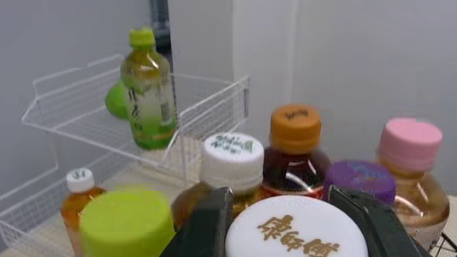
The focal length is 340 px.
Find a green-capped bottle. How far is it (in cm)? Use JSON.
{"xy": [144, 69], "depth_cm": 41.9}
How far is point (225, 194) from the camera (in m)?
0.089
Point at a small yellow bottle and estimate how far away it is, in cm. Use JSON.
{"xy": [296, 253], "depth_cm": 7.0}
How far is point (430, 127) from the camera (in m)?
0.191
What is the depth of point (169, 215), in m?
0.120
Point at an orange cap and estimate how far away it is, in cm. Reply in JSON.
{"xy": [296, 124], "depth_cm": 19.8}
